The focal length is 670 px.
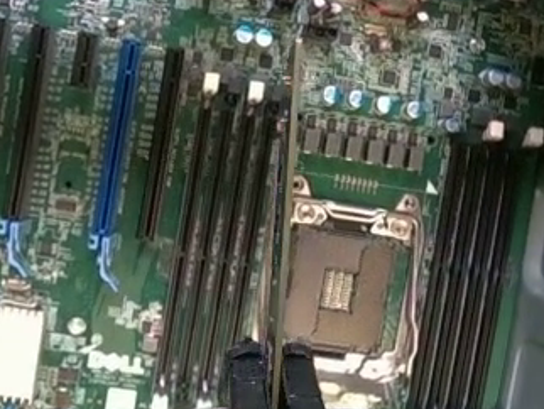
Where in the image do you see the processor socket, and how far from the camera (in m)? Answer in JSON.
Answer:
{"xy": [352, 284], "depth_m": 0.330}

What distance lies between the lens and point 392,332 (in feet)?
1.098

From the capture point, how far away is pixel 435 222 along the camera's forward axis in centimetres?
33.6

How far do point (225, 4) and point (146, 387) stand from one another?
187 mm

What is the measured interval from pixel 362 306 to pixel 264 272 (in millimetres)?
52

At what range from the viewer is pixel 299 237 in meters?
0.323

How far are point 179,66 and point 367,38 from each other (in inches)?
3.65

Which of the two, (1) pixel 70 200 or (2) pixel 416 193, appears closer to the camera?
(1) pixel 70 200

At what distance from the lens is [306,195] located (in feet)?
1.064

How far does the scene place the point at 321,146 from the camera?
12.69 inches

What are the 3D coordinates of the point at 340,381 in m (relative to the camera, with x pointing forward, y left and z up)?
(0.327, -0.032, -0.085)

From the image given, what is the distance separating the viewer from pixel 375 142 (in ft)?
1.055

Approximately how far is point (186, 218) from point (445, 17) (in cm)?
16.1

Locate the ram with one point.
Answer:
[282, 208]

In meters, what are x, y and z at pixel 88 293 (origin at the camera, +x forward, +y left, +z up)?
(0.310, 0.087, -0.042)

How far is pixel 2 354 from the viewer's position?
0.298 meters

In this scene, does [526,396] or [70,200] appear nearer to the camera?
[70,200]

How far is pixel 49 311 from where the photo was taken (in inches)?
12.10
